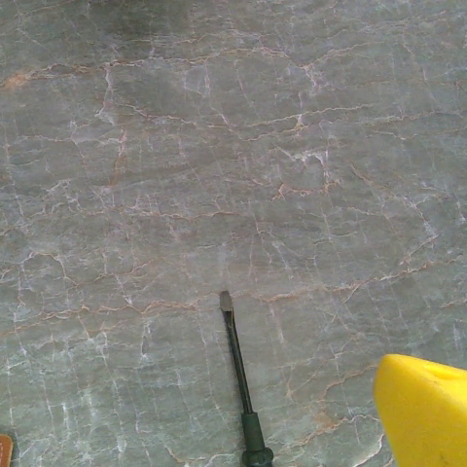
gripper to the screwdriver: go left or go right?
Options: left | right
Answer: right
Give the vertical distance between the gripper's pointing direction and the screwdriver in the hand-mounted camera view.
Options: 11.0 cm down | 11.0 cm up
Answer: 11.0 cm down
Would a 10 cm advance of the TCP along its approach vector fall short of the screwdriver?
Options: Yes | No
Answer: No
